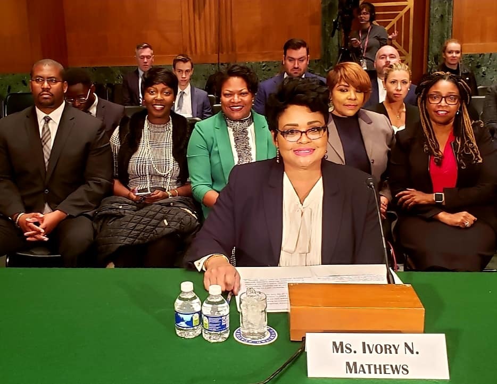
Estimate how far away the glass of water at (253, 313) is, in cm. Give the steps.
Edge pixels: (252, 287), (253, 339)
Actual span ≈ 12.8 cm
Span in pixels = √((253 - 252)² + (339 - 287)²) = 52 px
Focal length ≈ 540 px
Distance = focal length × actual span / span in pixels = 540 × 12.8 / 52 = 132.9 cm
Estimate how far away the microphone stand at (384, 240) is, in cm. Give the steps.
Edge pixels: (371, 177), (393, 283)
Actual span ≈ 31.9 cm
Span in pixels = √((393 - 371)² + (283 - 177)²) = 108 px
Distance = focal length × actual span / span in pixels = 540 × 31.9 / 108 = 159.5 cm
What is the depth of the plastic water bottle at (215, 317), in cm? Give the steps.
Edge pixels: (214, 284), (216, 342)
Actual span ≈ 14.2 cm
Span in pixels = √((216 - 214)² + (342 - 284)²) = 58 px
Distance = focal length × actual span / span in pixels = 540 × 14.2 / 58 = 132.2 cm
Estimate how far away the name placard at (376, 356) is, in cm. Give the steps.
Edge pixels: (307, 356), (447, 356)
Actual span ≈ 30.7 cm
Span in pixels = 447 - 307 = 140 px
Distance = focal length × actual span / span in pixels = 540 × 30.7 / 140 = 118.4 cm
